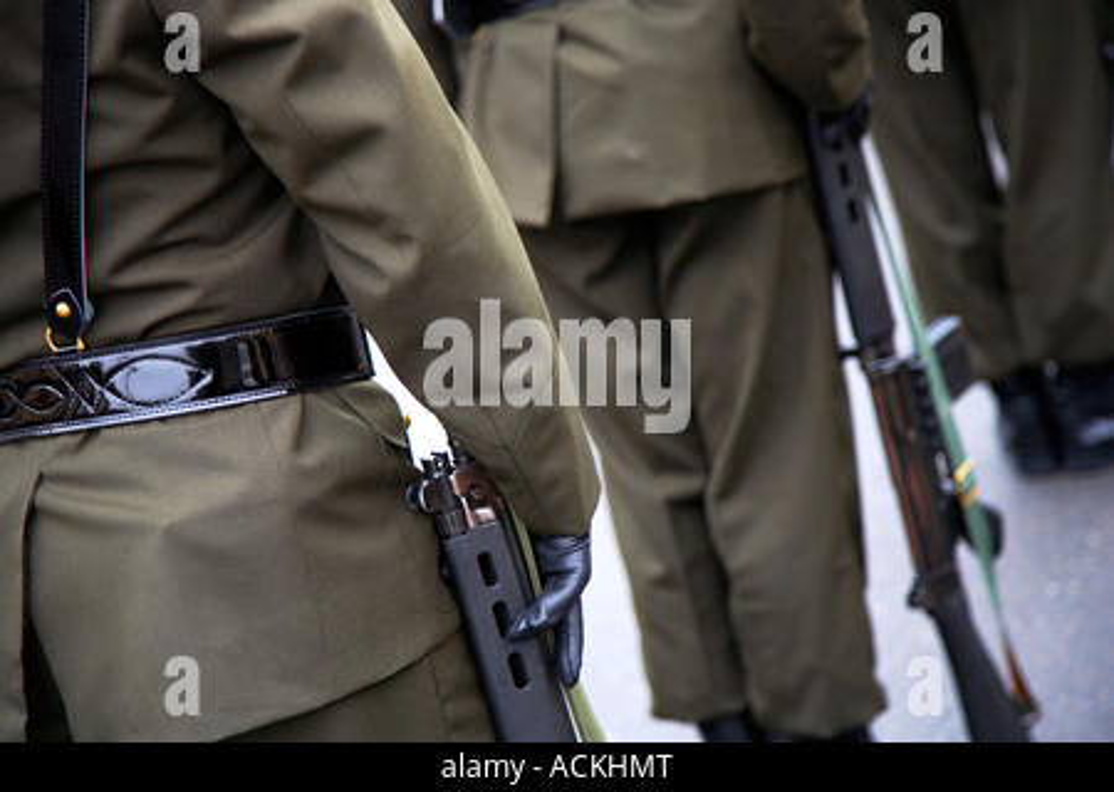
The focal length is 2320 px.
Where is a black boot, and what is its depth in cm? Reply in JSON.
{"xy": [1028, 421], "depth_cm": 413.5}
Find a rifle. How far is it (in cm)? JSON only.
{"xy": [917, 431], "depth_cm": 307.1}
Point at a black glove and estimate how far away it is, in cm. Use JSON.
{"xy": [558, 602], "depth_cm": 235.7}
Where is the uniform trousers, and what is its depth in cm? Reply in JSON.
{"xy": [736, 459], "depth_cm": 310.8}
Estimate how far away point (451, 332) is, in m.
2.279
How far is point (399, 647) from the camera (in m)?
2.289
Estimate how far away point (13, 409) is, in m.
2.251
